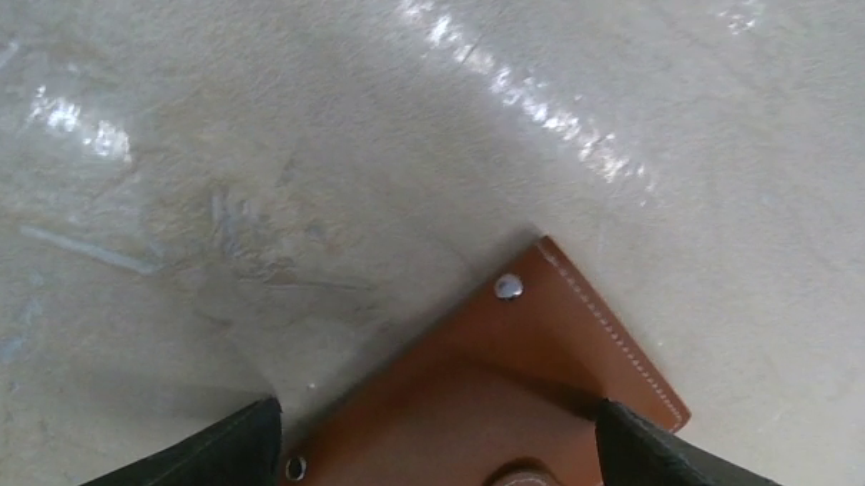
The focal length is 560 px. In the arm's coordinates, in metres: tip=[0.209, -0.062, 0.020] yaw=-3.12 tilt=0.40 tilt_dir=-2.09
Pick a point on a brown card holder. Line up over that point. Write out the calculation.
Brown card holder: pixel (455, 458)
Spot straight below the gripper: (435, 410)
Error right in the picture: about 0.004 m
Error up in the picture: about -0.012 m
Picture right, in the arm's axes = (cos(yaw), sin(yaw)) = (cos(-3.12), sin(-3.12)) = (-1.000, -0.022)
Picture up, in the arm's axes = (-sin(yaw), cos(yaw)) = (0.022, -1.000)
Move = error right * picture right + error up * picture up = 0.004 * (-1.000, -0.022) + (-0.012) * (0.022, -1.000) = (-0.004, 0.012) m
New position = tip + move = (0.209, -0.062) + (-0.004, 0.012) = (0.205, -0.050) m
Length of the move = sqrt((-0.004)^2 + 0.012^2) = 0.013 m
Lined up to begin with (within 0.02 m)? 0.013 < 0.02, so yes
